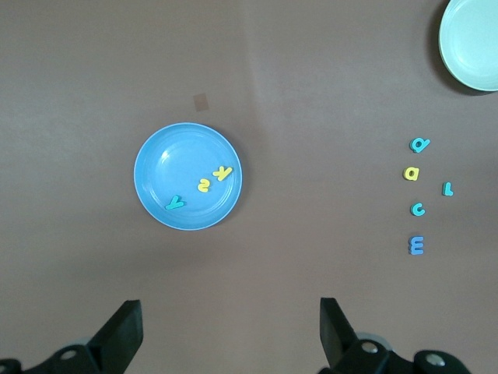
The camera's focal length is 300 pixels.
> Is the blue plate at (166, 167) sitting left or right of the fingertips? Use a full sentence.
To grasp the blue plate at (166, 167), the jaws have to slide left.
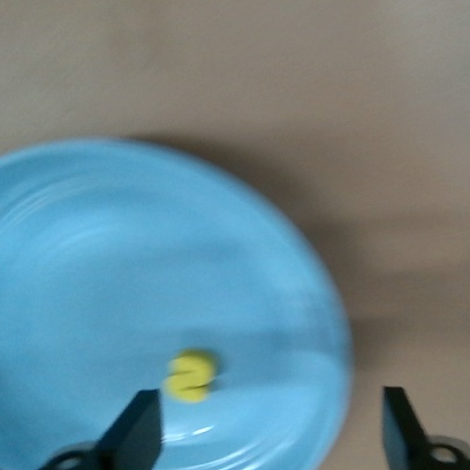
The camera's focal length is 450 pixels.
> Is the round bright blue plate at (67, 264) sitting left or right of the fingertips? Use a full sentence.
To grasp the round bright blue plate at (67, 264), the jaws have to slide left.
